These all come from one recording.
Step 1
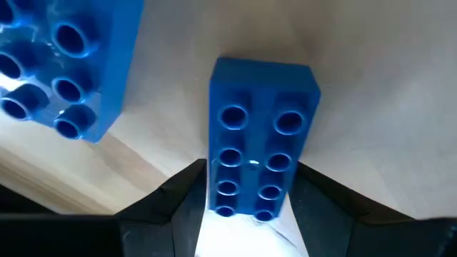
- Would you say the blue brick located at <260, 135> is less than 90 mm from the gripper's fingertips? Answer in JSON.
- {"estimate": true}
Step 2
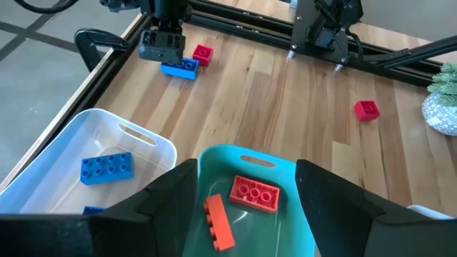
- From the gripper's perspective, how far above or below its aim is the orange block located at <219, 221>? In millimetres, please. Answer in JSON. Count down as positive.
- {"down_mm": 146}
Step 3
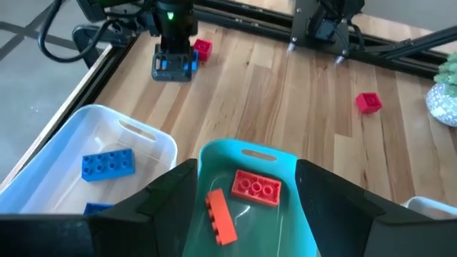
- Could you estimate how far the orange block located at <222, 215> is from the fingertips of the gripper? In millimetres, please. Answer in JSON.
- {"estimate_mm": 193}
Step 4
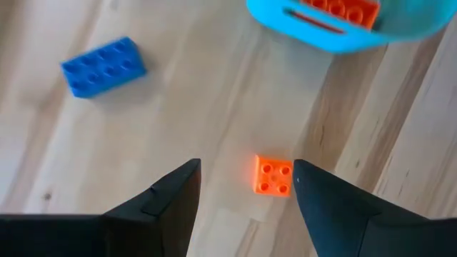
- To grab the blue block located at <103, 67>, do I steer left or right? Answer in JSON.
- {"estimate": "left"}
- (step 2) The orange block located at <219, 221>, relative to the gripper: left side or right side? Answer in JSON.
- {"estimate": "left"}
